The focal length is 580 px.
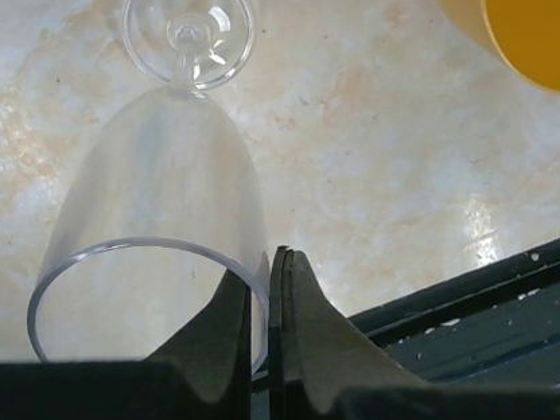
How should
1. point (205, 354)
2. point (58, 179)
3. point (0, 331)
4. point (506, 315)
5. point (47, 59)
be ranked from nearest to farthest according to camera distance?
1. point (205, 354)
2. point (47, 59)
3. point (58, 179)
4. point (0, 331)
5. point (506, 315)

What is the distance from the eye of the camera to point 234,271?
0.405ft

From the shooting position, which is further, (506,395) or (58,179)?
(58,179)

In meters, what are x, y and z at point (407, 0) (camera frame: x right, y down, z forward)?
(0.072, -0.119, 0.326)

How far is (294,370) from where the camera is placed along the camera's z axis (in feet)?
0.254

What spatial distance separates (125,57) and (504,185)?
0.864 ft

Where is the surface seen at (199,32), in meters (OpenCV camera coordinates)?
(-0.044, -0.098, 0.318)

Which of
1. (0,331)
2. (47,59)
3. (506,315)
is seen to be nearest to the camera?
(47,59)

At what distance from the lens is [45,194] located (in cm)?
35.4

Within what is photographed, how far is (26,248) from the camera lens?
371 mm

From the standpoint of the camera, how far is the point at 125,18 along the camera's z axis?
30.7cm

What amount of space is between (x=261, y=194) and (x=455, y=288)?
0.579 ft

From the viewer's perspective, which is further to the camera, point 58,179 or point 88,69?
point 58,179

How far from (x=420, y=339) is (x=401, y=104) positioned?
0.201 meters

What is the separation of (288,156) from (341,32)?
82 mm

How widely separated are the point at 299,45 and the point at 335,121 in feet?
0.178

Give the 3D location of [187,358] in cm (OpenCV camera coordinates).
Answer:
(-1.3, 2.1, 8.3)

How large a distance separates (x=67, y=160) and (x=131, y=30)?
0.292ft

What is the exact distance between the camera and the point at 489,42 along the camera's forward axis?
17.3 centimetres

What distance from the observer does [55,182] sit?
351 mm

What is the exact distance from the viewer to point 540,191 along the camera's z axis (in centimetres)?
41.0

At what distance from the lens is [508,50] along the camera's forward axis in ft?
0.590
